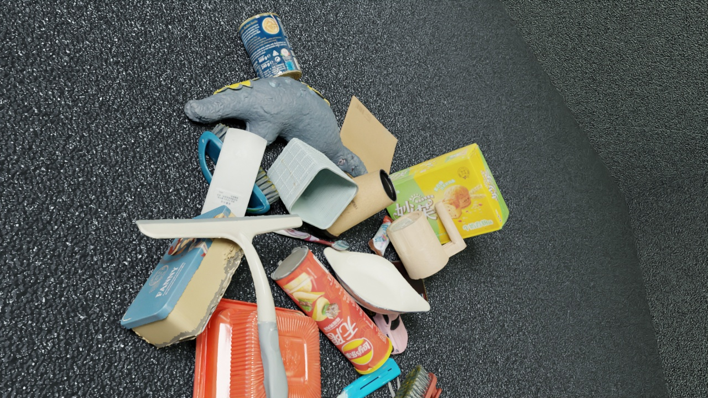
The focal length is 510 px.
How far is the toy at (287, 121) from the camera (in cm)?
83.7
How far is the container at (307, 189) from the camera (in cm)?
78.6
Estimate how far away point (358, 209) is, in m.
0.803
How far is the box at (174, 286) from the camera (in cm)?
59.3
